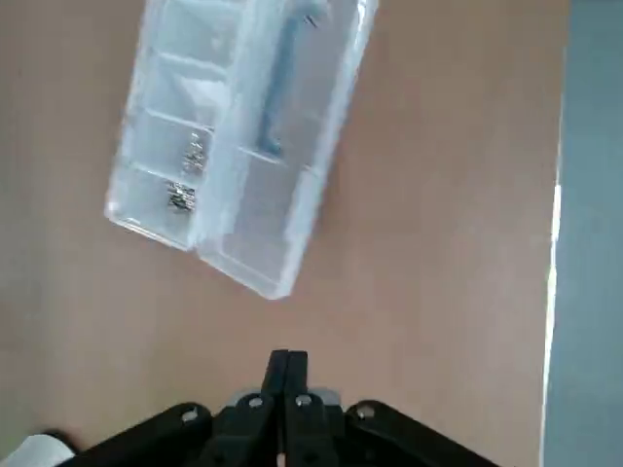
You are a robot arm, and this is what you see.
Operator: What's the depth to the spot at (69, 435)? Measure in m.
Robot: 0.582 m.
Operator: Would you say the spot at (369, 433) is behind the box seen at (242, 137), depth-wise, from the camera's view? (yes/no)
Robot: No.
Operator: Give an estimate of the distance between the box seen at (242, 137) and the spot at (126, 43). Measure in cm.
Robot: 27.1 cm.
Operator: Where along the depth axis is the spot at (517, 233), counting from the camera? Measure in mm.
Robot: 358 mm.
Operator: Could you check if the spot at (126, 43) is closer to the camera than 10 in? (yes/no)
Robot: No.
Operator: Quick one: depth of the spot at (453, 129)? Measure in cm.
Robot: 36.8 cm.
